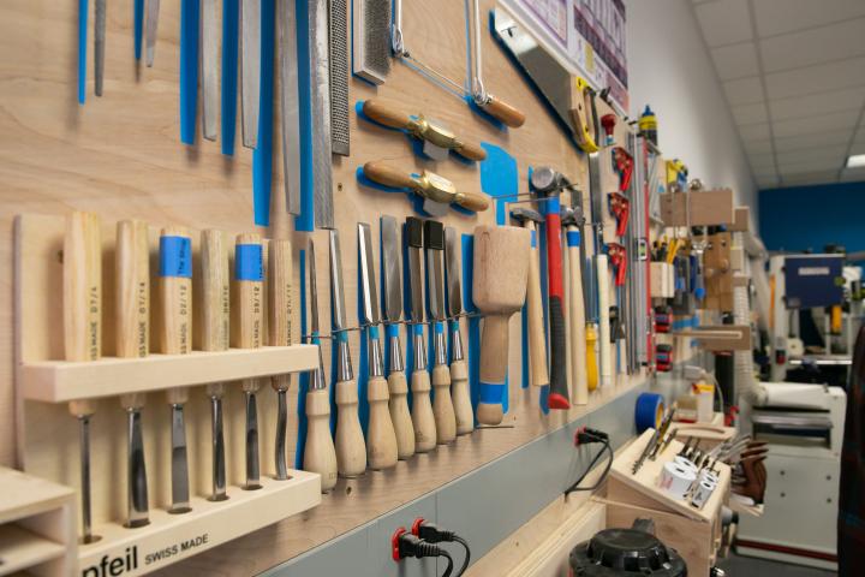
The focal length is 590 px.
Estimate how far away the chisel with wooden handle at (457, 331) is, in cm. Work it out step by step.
Opposite edges: (448, 226), (465, 434)
Physical span ≈ 35.5 cm
Span in the image = √((465 - 448)² + (434 - 226)²) = 209 px
Depth = focal length × physical span / span in the image = 590 × 35.5 / 209 = 100.2 cm
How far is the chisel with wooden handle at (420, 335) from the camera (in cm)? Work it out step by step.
Opposite edges: (411, 216), (426, 452)
Physical span ≈ 36.7 cm
Span in the image = √((426 - 411)² + (452 - 216)²) = 236 px
Depth = focal length × physical span / span in the image = 590 × 36.7 / 236 = 91.8 cm
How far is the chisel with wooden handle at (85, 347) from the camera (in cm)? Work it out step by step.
Opposite edges: (85, 212), (83, 542)
Physical span ≈ 26.3 cm
Span in the image = √((85 - 83)² + (542 - 212)²) = 330 px
Depth = focal length × physical span / span in the image = 590 × 26.3 / 330 = 47.0 cm
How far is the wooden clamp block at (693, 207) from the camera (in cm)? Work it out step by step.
Opposite edges: (660, 209), (735, 207)
Physical span ≈ 33.9 cm
Span in the image = √((735 - 660)² + (209 - 207)²) = 75 px
Depth = focal length × physical span / span in the image = 590 × 33.9 / 75 = 266.7 cm
